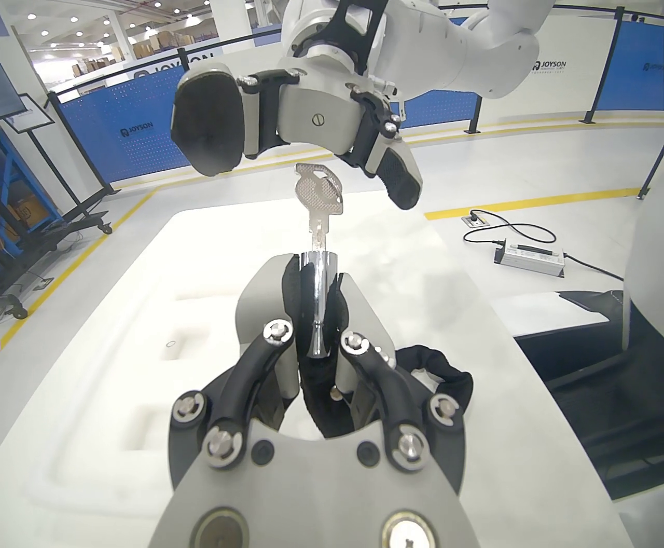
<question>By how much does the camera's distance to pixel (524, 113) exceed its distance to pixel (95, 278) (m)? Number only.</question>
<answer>0.94</answer>
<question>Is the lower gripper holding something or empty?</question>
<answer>Holding something</answer>
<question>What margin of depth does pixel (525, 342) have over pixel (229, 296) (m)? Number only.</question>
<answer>0.17</answer>
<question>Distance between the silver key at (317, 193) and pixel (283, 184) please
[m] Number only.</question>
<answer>2.39</answer>
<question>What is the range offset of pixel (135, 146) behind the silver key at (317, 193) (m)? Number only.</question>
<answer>2.57</answer>
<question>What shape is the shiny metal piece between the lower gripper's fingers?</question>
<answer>It is a narrow cylinder.</answer>
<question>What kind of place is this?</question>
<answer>A large indoor industrial space</answer>
